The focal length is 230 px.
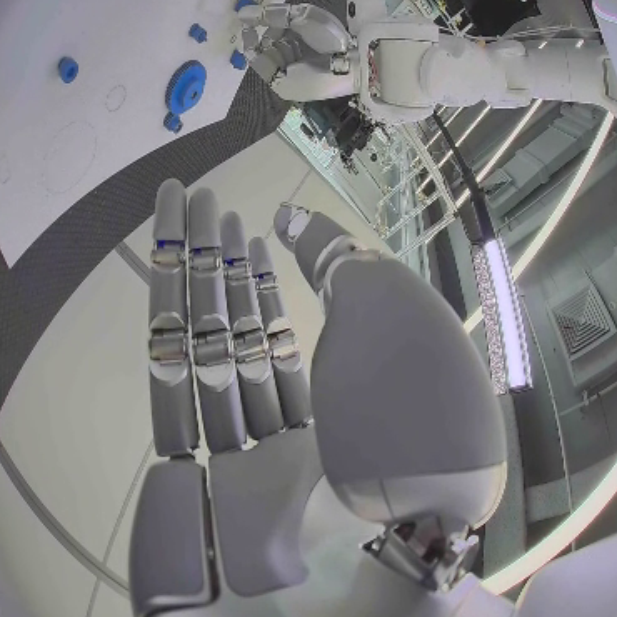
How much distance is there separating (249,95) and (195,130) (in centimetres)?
15.1

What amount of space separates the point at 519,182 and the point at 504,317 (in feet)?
10.867

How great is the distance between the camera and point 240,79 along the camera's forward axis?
313 millimetres

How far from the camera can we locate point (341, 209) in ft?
4.630

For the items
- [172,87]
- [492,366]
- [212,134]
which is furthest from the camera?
[492,366]

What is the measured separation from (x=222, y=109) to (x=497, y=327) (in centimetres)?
78.1

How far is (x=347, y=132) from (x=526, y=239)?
2302 millimetres

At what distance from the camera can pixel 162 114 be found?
0.712 ft

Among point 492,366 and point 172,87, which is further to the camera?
point 492,366

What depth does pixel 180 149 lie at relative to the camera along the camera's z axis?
324 millimetres

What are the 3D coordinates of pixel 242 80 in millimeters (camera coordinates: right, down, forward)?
(-129, -334, 324)

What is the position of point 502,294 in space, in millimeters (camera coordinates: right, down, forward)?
(540, -25, 483)

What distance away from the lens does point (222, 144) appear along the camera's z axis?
1.525ft

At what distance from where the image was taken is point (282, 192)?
137.5 centimetres

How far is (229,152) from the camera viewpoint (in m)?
0.541

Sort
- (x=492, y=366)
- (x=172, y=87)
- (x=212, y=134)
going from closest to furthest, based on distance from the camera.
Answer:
1. (x=172, y=87)
2. (x=212, y=134)
3. (x=492, y=366)

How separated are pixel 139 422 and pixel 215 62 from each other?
1279mm

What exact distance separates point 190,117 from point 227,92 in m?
0.084

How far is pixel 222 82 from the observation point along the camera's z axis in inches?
10.96

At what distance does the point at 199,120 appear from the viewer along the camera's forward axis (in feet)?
1.013

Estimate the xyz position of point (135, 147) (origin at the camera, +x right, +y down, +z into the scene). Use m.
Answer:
(-0.228, -0.162, 0.214)
